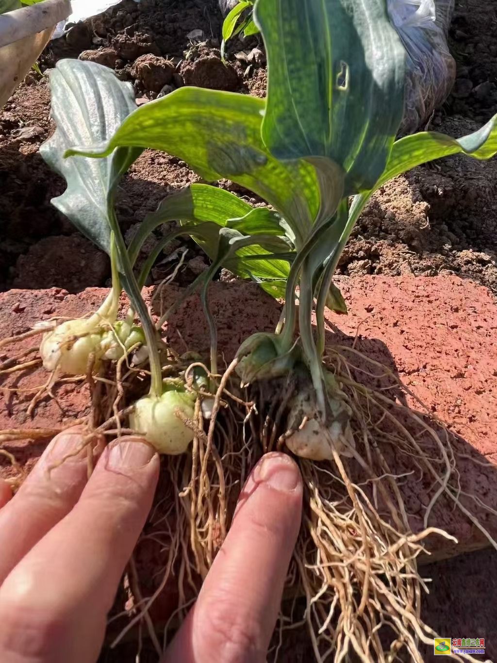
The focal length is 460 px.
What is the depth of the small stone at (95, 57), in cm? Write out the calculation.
Opposite edges: (79, 54), (116, 64)
Real span ≈ 3.1 cm
Span in the image = √((116 - 79)² + (64 - 54)²) = 38 px
Distance = focal length · real span / span in the image = 460 · 3.1 / 38 = 37.5 cm
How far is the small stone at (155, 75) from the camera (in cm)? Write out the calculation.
Opposite edges: (130, 71), (175, 71)
Real span ≈ 3.5 cm
Span in the image = 175 - 130 = 45 px
Distance = focal length · real span / span in the image = 460 · 3.5 / 45 = 35.8 cm
